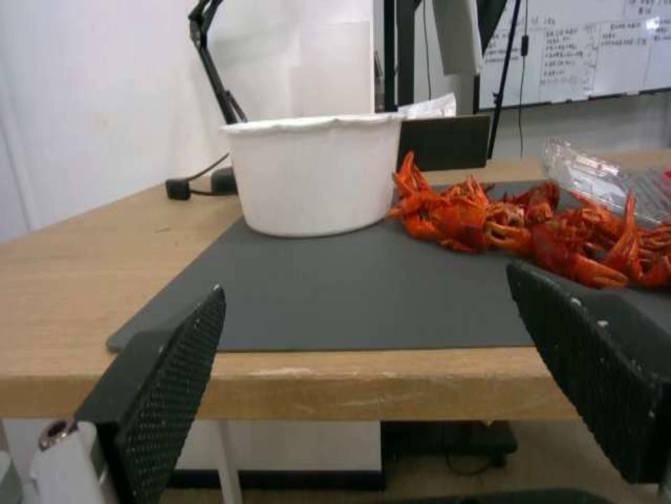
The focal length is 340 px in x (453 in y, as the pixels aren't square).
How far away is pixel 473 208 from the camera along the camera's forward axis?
11.49 inches

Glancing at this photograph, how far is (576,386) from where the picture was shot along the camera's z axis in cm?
8.4

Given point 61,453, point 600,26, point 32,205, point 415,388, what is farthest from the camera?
point 600,26

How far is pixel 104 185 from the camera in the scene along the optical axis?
846 mm

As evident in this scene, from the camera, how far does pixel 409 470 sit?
104.5cm

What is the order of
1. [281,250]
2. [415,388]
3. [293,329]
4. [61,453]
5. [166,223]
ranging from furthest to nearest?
[166,223] → [281,250] → [293,329] → [415,388] → [61,453]

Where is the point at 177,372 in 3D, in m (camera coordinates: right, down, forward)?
(-0.041, 0.023, 0.087)

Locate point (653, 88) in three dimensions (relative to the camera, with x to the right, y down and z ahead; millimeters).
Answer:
(2169, -847, 2281)

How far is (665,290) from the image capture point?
21.5cm

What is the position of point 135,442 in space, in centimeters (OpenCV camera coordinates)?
(-4.2, 2.9, 7.0)

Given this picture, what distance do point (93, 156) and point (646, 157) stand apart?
1.23 m

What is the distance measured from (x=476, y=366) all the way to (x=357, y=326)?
0.07m

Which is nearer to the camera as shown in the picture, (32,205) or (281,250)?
(281,250)

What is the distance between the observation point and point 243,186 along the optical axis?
1.213ft

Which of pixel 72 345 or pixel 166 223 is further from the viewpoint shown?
pixel 166 223

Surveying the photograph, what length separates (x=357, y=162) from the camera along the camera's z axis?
33.9 centimetres

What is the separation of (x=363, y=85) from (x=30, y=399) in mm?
668

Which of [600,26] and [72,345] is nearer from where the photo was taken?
[72,345]

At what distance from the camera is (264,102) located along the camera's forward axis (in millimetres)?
772

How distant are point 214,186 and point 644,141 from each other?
3.24 meters

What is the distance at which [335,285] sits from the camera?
26.1 cm

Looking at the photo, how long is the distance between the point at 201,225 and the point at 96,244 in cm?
12.2

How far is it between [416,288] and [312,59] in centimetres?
58.8
